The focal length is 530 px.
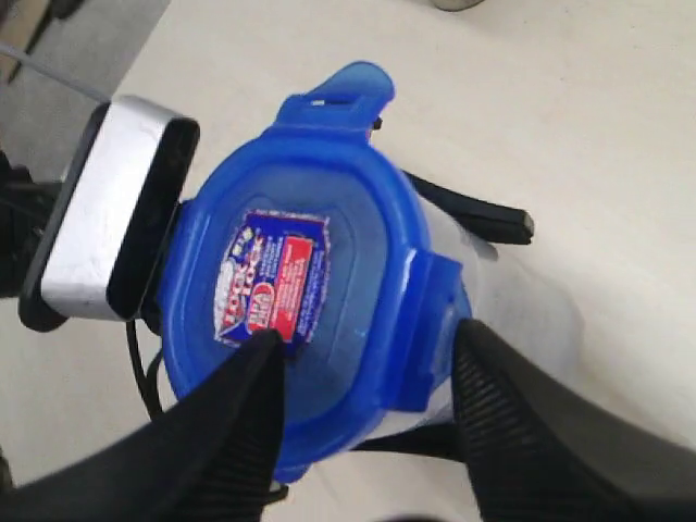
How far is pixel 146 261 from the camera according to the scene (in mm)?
161

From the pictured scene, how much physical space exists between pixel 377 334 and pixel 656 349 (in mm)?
181

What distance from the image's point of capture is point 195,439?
0.07 meters

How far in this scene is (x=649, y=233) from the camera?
0.810ft

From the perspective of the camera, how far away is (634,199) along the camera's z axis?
0.25 m

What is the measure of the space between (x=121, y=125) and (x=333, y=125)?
70 mm

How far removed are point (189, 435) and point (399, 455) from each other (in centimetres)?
23.5

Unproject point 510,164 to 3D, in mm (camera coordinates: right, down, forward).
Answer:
(89, -40, 293)

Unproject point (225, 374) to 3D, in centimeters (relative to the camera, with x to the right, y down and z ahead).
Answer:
(-2.1, 2.3, 9.2)

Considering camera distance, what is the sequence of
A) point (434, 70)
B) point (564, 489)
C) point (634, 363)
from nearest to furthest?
point (564, 489) < point (634, 363) < point (434, 70)

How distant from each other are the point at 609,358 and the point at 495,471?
0.590ft

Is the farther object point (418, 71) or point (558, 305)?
point (418, 71)

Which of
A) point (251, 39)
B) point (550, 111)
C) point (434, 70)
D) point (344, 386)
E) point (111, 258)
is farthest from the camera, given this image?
point (251, 39)

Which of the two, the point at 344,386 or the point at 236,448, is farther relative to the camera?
the point at 344,386

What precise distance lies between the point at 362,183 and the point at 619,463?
0.244ft

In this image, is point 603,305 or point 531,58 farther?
point 531,58

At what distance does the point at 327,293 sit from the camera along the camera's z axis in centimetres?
11.8

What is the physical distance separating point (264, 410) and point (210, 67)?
435 millimetres

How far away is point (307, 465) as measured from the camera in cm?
11.3

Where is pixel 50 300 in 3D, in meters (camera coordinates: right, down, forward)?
(-0.088, 0.018, 0.160)

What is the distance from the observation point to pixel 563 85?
28.8cm

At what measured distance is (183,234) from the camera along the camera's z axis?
14.7cm

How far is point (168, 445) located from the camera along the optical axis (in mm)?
69
